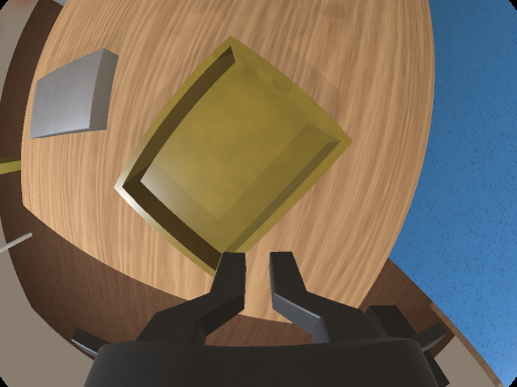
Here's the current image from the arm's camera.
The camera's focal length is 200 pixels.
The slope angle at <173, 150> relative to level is 0 deg.
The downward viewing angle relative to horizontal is 78 deg.
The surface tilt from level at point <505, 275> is 90 deg.
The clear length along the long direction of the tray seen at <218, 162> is 13.5 cm.
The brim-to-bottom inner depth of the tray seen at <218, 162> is 2.8 cm.
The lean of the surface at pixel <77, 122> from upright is 90 deg.
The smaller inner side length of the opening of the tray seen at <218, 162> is 10.2 cm.
